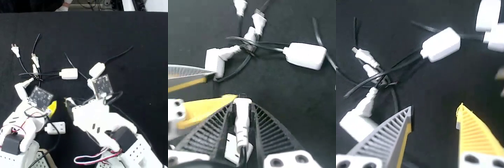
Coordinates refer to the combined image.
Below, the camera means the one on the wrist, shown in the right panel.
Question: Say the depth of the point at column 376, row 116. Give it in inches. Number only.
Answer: 8.7

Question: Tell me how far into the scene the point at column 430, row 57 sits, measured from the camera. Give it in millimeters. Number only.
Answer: 226

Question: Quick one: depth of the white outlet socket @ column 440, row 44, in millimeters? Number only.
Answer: 224

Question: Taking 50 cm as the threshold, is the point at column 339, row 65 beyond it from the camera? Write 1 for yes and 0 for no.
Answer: 0

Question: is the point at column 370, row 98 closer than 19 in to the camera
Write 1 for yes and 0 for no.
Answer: 1

